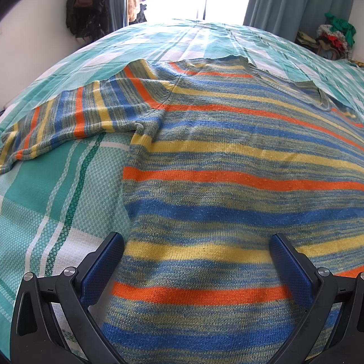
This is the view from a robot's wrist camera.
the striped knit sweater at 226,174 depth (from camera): 100mm
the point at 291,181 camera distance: 95mm
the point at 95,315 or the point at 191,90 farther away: the point at 191,90
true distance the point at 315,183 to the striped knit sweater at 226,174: 65mm
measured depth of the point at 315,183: 93mm
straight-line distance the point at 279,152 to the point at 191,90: 105mm
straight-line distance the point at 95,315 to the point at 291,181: 140mm
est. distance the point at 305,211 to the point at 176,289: 84mm
